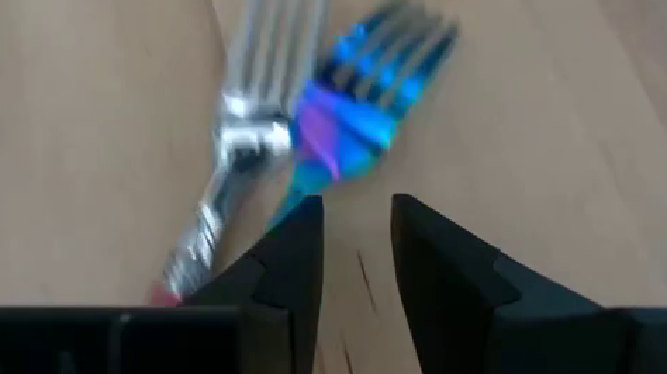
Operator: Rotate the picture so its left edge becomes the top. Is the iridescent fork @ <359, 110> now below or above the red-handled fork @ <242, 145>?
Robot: below
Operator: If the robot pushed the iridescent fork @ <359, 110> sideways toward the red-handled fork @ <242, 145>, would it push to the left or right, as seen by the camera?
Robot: left
